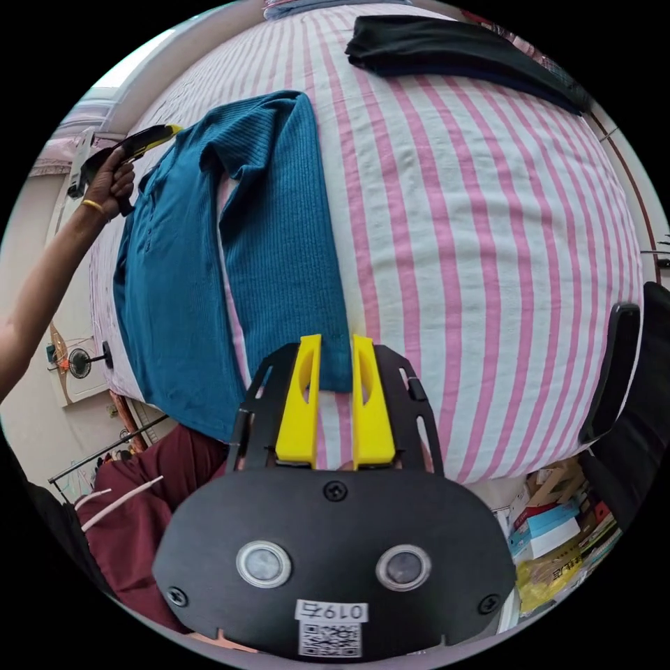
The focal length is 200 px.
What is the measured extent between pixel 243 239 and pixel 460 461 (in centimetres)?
32.8

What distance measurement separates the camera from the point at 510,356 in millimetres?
123

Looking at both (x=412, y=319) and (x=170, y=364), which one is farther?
(x=170, y=364)

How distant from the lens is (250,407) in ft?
0.241

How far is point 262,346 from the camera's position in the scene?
0.668ft

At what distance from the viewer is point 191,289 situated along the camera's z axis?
23.3cm

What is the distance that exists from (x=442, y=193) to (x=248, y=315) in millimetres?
219

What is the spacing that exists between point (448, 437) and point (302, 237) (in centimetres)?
22.8

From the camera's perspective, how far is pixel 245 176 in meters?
0.136

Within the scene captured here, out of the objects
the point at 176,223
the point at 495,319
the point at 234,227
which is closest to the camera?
the point at 495,319

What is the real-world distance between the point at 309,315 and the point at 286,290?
0.034 metres

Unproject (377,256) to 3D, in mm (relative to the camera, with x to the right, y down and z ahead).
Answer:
(32, -66, 145)

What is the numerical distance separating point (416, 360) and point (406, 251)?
8.6cm

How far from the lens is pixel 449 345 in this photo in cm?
13.9

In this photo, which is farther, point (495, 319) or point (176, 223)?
point (176, 223)

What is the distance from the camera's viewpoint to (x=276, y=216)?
0.167 meters

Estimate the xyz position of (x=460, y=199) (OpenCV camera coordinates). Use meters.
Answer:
(0.095, -0.108, 0.110)

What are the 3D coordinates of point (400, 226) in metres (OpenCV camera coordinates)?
(0.049, -0.088, 0.133)

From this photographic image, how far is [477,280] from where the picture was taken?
121mm

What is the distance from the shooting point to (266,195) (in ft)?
0.537

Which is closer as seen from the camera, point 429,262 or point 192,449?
point 429,262

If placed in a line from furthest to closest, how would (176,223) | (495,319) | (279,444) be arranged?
(176,223)
(495,319)
(279,444)

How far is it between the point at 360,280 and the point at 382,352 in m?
0.076
